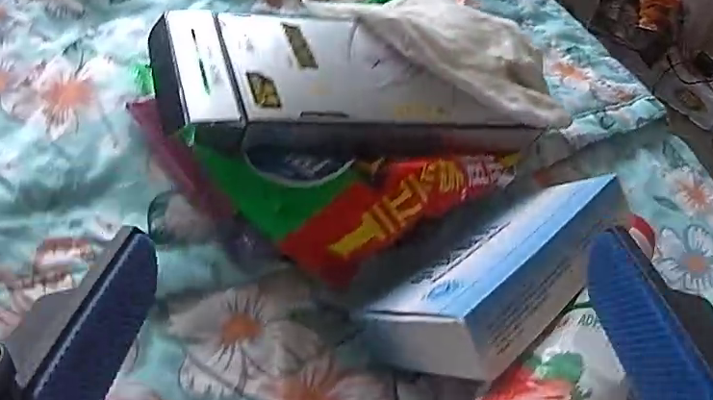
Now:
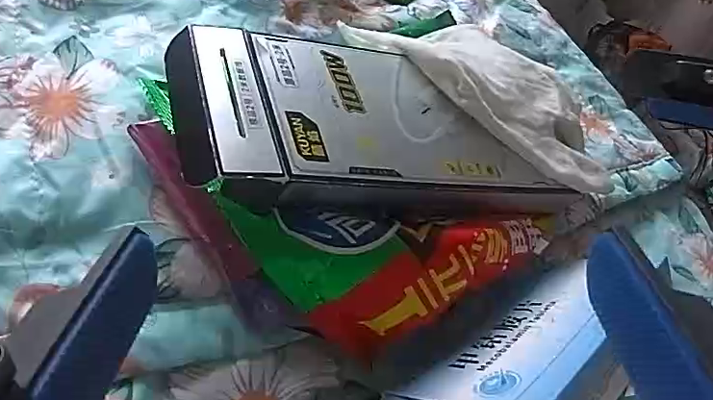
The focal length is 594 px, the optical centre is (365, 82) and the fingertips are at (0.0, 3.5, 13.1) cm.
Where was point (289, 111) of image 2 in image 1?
[248, 71]
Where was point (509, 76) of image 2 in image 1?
[459, 28]
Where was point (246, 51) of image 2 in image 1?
[214, 28]
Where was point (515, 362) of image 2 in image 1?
[463, 271]
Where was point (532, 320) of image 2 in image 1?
[487, 239]
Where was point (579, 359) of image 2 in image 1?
[519, 260]
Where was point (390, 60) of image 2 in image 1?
[345, 24]
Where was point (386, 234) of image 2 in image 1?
[341, 168]
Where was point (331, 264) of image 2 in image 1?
[294, 197]
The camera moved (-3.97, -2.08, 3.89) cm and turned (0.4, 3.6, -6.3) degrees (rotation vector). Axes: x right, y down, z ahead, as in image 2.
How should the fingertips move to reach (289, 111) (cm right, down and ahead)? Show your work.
In image 1: (248, 71)
Lens distortion: small
With the camera's turn undone = (248, 71) rotated by (-0.4, -3.6, 6.3) degrees = (211, 60)
Parallax in x = 211 − 289 = -78 px
Pixels from centre = 211 − 365 = -154 px
Depth = (focal length × move right − pixels from centre × move ahead) / parallax = (594 × (-3.97) − (-154) × 3.89) / (-78) = (-2358.18 − (-599.06)) / (-78) = -1759.12 / (-78) = 22.6 cm
Right of the camera = (x − centre x) × depth / focal length = (289 − 365) × 22.6 / 594 = -2.9 cm
Down from the camera = (y − centre y) × depth / focal length = (111 − 82) × 22.6 / 594 = 1.1 cm
From the fingertips = (right, down, depth) − fingertips = (-2.9, 1.1, 22.6) − (0.0, 3.5, 13.1) = (-2.9, -2.4, 9.5) cm
Would the fingertips close on that exact spot? no
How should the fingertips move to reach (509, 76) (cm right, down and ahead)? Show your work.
In image 1: (459, 28)
Lens distortion: small
With the camera's turn undone = (459, 28) rotated by (-0.4, -3.6, 6.3) degrees = (426, 41)
Parallax in x = 426 − 509 = -83 px
Pixels from centre = 426 − 365 = 61 px
Depth = (focal length × move right − pixels from centre × move ahead) / parallax = (594 × (-3.97) − 61 × 3.89) / (-83) = (-2358.18 − 237.29) / (-83) = -2595.47 / (-83) = 31.3 cm
Right of the camera ≈ 7.8 cm
Down from the camera ≈ -0.3 cm
From the fingertips = (right, down, depth) − fingertips = (7.8, -0.3, 31.3) − (0.0, 3.5, 13.1) = (7.8, -3.8, 18.2) cm
Would the fingertips close on that exact spot? no
